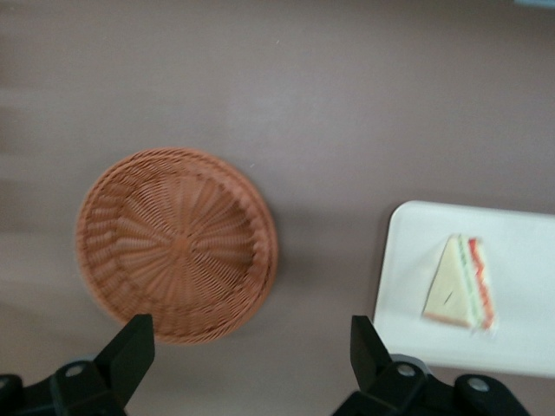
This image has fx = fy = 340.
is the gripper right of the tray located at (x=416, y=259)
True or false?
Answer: False.
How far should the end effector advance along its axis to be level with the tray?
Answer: 36.1 cm.
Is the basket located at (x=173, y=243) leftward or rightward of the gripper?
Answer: Left.
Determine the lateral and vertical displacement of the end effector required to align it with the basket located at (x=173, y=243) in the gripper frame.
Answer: 15.2 cm left; 5.7 cm down.
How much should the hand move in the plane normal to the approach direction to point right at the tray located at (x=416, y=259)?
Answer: 23.2 cm right; 8.4 cm down.
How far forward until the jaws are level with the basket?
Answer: 35.9 cm.
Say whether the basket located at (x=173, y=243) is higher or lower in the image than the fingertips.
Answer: Higher.
